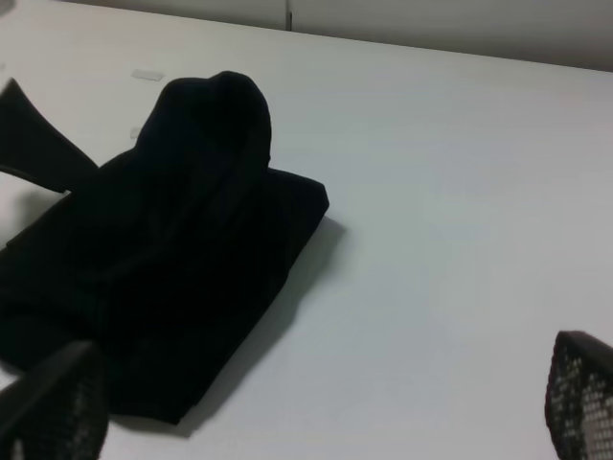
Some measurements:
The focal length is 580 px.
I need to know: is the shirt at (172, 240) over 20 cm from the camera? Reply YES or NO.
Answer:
YES.
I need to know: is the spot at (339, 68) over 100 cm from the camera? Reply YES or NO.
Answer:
NO.
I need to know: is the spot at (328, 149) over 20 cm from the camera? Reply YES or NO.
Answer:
YES.
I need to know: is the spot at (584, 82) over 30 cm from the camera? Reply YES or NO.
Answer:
YES.
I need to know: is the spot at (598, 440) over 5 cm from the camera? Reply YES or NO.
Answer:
YES.
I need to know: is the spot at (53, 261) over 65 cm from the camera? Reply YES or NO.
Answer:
NO.
